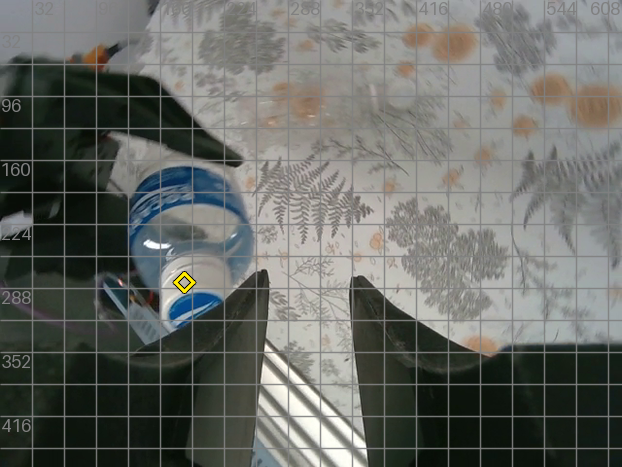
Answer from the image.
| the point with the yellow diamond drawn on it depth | 15.9 cm. |
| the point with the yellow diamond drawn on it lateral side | Left. |
